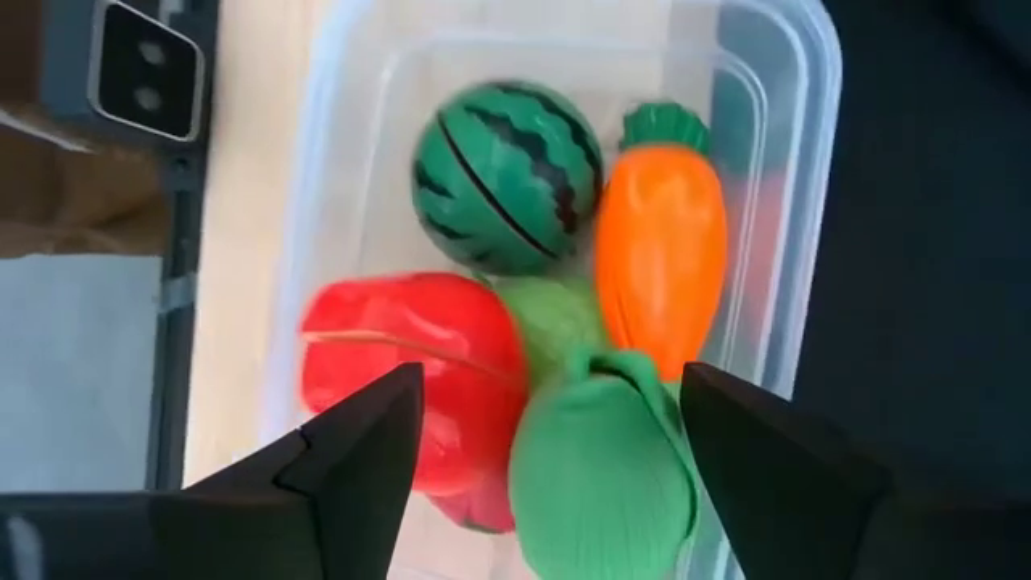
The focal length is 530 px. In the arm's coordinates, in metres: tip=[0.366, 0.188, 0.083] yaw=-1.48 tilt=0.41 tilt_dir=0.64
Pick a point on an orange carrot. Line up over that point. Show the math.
Orange carrot: pixel (661, 258)
Where the gripper would land: (559, 384)
Gap right in the picture: about 0.022 m
Gap up in the picture: about 0.027 m
Picture right, in the arm's axes = (cos(yaw), sin(yaw)) = (cos(-1.48), sin(-1.48)) = (0.091, -0.996)
Picture up, in the arm's axes = (-sin(yaw), cos(yaw)) = (0.996, 0.091)
Move = gap right * picture right + gap up * picture up = 0.022 * (0.091, -0.996) + 0.027 * (0.996, 0.091) = (0.029, -0.019) m
New position = tip + move = (0.366, 0.188) + (0.029, -0.019) = (0.395, 0.169) m
Distance to move = sqrt(0.029^2 + (-0.019)^2) = 0.035 m
Lined up to begin with (within 0.02 m)? 0.035 >= 0.02, so no
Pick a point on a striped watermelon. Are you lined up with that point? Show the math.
Striped watermelon: pixel (505, 178)
Where the gripper would land: (559, 384)
Gap right in the picture: about -0.016 m
Gap up in the picture: about 0.047 m
Picture right, in the arm's axes = (cos(yaw), sin(yaw)) = (cos(-1.48), sin(-1.48)) = (0.091, -0.996)
Picture up, in the arm's axes = (-sin(yaw), cos(yaw)) = (0.996, 0.091)
Move = gap right * picture right + gap up * picture up = -0.016 * (0.091, -0.996) + 0.047 * (0.996, 0.091) = (0.045, 0.020) m
New position = tip + move = (0.366, 0.188) + (0.045, 0.020) = (0.411, 0.208) m
Distance to move = sqrt(0.045^2 + 0.020^2) = 0.049 m
Lined up (within 0.02 m)? 0.049 >= 0.02, so no
